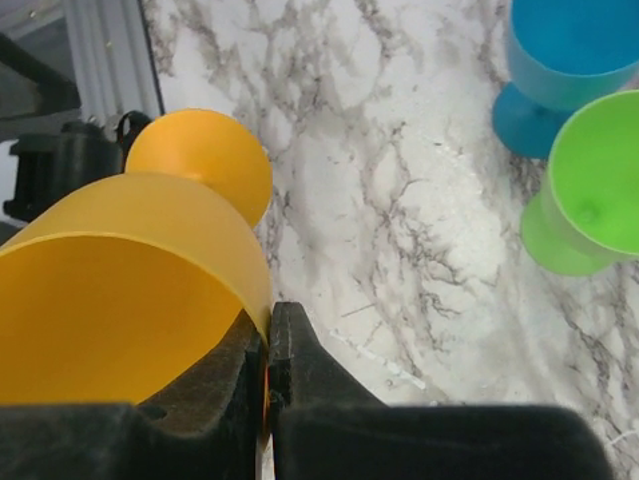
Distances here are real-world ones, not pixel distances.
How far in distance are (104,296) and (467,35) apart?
405mm

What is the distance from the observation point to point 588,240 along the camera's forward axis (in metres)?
0.265

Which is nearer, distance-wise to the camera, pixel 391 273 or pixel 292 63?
pixel 391 273

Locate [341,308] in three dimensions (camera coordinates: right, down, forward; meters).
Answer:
(0.019, 0.059, 0.455)

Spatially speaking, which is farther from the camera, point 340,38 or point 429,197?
point 340,38

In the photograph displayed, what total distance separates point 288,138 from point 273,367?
16.27 inches

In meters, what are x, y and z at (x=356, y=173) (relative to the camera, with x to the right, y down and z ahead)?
(0.032, -0.059, 0.469)

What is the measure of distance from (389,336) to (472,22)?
0.281 meters

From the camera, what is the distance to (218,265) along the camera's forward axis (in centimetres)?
11.4

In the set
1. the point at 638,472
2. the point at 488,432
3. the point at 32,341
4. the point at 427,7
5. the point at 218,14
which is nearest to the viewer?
the point at 488,432

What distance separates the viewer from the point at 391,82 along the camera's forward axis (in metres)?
0.473

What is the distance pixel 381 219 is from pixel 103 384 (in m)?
0.329

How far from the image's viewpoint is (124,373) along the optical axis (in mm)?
162

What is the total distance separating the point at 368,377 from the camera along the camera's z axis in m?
0.441

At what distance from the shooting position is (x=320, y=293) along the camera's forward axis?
0.462 meters

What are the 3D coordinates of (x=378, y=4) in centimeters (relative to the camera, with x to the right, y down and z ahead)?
(5.4, -21.6, 48.6)

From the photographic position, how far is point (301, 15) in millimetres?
505

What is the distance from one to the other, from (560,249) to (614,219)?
0.220 ft

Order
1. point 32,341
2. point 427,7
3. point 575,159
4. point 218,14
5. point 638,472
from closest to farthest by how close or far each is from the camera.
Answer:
point 32,341
point 575,159
point 638,472
point 427,7
point 218,14

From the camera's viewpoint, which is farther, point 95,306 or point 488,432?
point 95,306

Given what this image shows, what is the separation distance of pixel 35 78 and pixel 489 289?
13.72 inches

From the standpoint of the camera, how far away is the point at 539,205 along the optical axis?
421 mm

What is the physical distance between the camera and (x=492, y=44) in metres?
0.455
